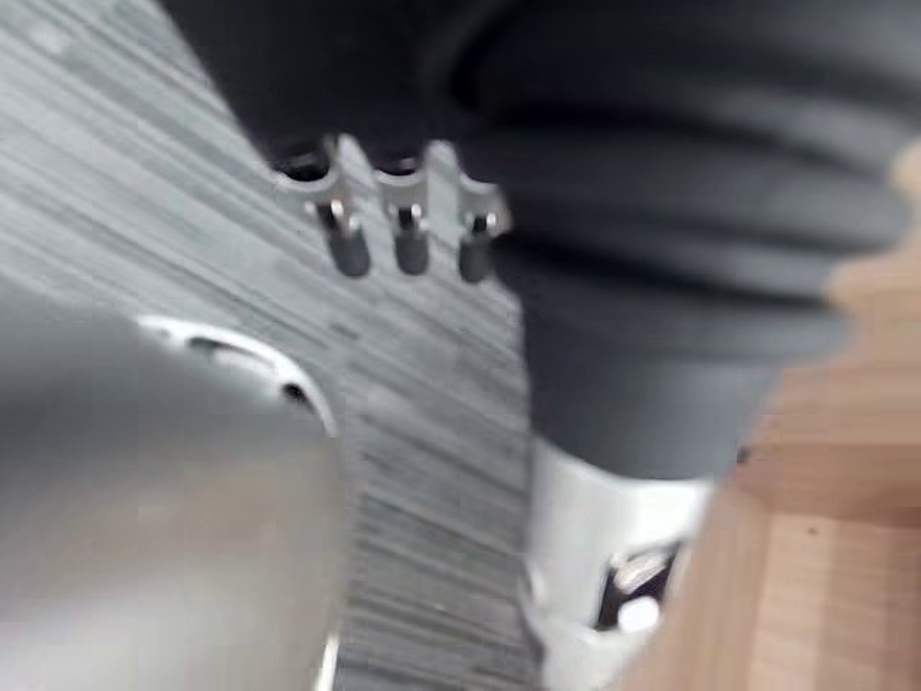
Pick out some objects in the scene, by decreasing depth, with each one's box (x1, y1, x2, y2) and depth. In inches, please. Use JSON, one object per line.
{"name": "silver metal object", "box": [520, 439, 712, 691], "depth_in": 4.8}
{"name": "silver metal object", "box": [0, 297, 357, 691], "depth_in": 3.3}

